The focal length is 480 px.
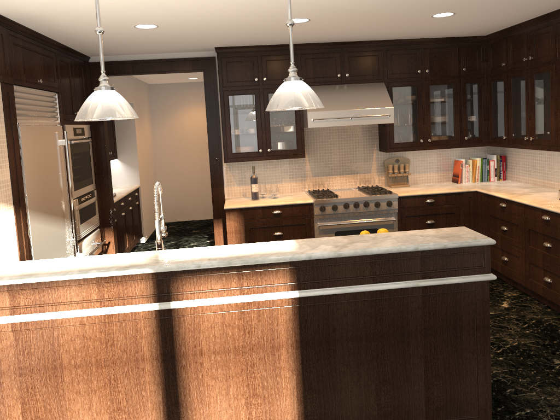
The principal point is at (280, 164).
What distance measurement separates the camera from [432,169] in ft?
19.2

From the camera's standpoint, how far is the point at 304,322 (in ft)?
7.93

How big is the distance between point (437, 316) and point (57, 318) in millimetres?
1869

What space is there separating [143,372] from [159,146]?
273 inches

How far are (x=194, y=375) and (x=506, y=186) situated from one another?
4162 mm

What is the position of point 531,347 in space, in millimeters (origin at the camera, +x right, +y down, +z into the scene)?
(1841, 1342, 3537)

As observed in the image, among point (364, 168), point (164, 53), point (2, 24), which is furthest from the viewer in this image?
point (364, 168)

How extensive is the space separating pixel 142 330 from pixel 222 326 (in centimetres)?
39

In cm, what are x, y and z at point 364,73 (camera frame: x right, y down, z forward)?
(94, -101, 538)

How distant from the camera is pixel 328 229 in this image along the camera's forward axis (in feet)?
16.9

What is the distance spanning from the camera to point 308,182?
5716 millimetres

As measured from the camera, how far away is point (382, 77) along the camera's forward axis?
17.7 ft

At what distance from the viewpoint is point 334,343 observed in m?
2.44

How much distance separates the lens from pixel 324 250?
95.2 inches

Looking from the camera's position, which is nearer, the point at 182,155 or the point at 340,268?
the point at 340,268

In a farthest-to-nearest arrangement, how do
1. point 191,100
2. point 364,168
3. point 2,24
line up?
point 191,100
point 364,168
point 2,24

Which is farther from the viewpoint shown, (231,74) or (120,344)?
(231,74)

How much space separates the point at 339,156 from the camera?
5.73 metres

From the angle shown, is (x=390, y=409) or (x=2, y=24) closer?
(x=390, y=409)

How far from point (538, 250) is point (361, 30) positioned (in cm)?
258

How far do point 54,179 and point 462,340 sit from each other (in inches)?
134

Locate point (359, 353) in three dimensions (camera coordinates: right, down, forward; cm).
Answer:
(40, 96, 246)

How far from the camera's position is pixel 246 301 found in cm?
235
